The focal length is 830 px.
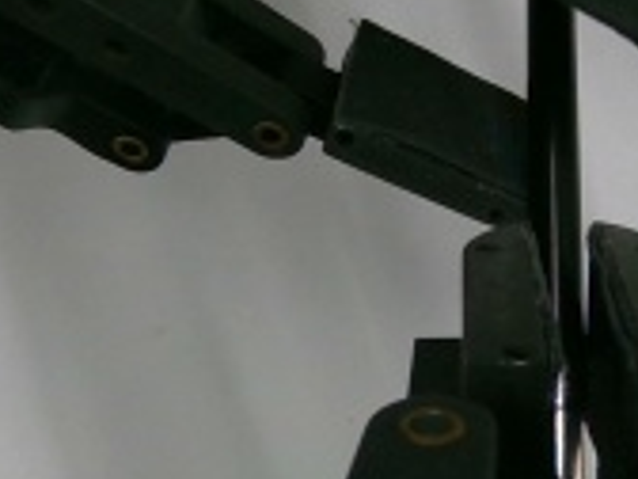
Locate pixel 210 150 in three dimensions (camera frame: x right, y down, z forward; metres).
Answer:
(-0.026, -0.023, 0.219)

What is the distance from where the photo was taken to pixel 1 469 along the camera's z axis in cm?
22.4

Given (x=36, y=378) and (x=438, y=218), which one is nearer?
(x=438, y=218)

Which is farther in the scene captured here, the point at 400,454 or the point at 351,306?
the point at 351,306

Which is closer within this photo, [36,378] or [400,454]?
[400,454]

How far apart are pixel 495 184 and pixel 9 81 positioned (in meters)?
0.07

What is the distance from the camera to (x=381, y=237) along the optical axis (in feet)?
0.67

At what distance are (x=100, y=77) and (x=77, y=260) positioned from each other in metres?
0.10

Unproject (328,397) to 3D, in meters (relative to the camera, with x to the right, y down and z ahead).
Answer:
(0.003, 0.038, 0.203)

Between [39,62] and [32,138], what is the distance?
10.7 centimetres

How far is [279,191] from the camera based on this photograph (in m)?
0.21

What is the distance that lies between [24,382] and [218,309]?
0.05m

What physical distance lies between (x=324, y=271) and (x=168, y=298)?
0.04 metres

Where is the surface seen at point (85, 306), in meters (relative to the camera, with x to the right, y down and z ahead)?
(-0.057, 0.017, 0.223)

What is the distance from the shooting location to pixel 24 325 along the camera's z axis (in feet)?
0.75

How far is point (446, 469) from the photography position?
0.206 feet

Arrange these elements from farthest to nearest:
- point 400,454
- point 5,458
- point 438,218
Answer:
point 5,458 → point 438,218 → point 400,454

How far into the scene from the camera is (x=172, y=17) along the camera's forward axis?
12.4cm

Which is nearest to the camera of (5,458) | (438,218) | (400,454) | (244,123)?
(400,454)

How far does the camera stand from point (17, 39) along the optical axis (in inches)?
5.13

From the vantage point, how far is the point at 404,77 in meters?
0.13

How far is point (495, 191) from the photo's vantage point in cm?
12.6

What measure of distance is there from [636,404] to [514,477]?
1.3 centimetres
